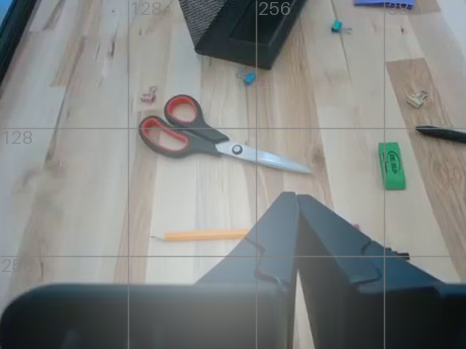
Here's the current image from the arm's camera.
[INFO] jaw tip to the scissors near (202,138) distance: 294 millimeters
